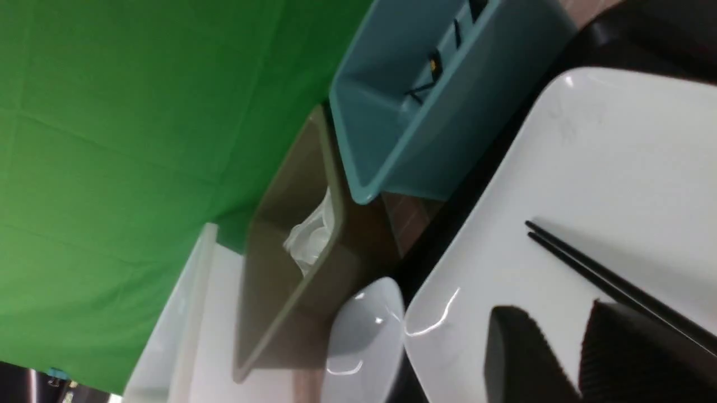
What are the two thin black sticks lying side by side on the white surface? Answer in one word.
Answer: Chopsticks
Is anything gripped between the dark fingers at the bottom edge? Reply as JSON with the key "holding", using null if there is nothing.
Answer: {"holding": null}
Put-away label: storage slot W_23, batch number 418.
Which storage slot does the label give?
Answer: Slot W_23
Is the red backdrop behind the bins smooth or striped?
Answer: The backdrop is green, not red.
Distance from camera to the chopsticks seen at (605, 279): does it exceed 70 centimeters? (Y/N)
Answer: N.
